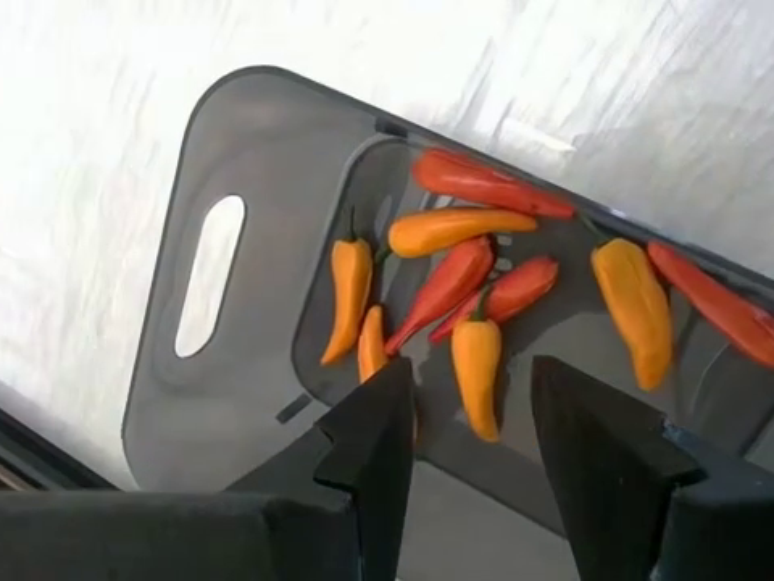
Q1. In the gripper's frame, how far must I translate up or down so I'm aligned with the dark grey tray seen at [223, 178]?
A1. up: 0.027 m

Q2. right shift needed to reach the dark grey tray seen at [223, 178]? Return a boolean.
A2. false

